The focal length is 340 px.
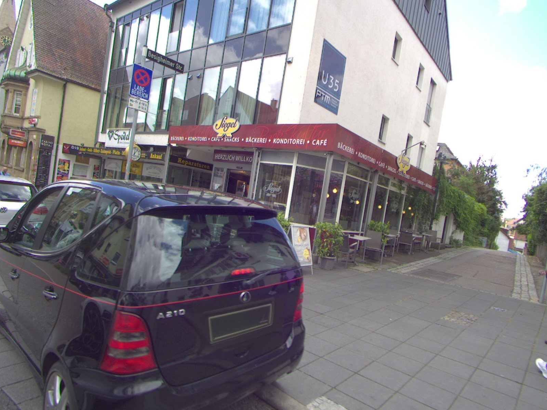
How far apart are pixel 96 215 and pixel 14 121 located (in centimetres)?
2622

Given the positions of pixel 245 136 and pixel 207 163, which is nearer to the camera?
pixel 245 136

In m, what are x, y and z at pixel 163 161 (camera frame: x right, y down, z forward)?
(-4.86, -1.85, 15.17)

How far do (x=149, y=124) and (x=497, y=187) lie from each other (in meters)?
42.0

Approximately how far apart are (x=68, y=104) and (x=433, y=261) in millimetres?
22499

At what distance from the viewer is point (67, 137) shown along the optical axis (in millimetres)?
21846

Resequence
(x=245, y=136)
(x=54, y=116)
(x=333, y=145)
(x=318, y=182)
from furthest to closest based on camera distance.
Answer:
1. (x=54, y=116)
2. (x=318, y=182)
3. (x=245, y=136)
4. (x=333, y=145)

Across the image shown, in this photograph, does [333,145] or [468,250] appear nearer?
[333,145]

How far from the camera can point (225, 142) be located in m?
11.7

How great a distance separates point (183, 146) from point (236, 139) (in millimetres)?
3570

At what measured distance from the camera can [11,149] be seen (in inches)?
1003

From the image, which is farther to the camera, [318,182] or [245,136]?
[318,182]

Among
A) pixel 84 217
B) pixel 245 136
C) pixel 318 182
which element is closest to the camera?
pixel 84 217

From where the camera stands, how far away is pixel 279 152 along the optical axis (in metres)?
10.4

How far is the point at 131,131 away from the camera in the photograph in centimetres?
1660

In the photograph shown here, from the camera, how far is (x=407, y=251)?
43.7ft

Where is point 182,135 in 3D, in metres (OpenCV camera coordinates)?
(-3.56, -2.63, 13.50)

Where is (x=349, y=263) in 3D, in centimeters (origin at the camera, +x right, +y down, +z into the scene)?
(221, 162, 963)

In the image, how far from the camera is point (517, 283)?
9.72 metres

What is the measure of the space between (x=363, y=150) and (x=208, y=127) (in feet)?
18.8

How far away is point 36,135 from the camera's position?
20940 millimetres

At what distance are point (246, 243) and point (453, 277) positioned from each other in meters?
8.72

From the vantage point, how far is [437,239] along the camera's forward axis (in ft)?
50.7
